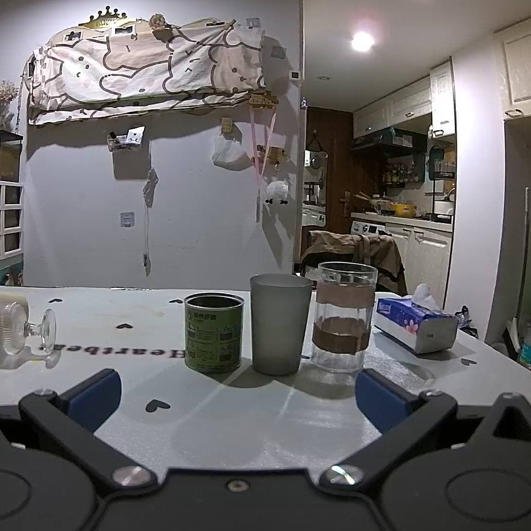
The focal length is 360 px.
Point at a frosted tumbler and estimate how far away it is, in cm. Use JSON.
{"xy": [280, 298], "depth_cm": 39.8}
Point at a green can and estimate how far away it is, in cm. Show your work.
Location: (213, 316)
Edges: (185, 333), (241, 333)
Size in the image = 241 − 185 = 56 px
Actual size ≈ 6.6 cm
Depth = focal length × actual size / size in the image = 360 × 6.6 / 56 = 42.4 cm
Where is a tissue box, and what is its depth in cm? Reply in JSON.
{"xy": [427, 331], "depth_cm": 46.5}
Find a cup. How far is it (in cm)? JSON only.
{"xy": [345, 285], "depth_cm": 41.0}
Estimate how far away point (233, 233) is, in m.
1.39
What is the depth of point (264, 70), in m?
1.25
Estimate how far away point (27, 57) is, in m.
1.13
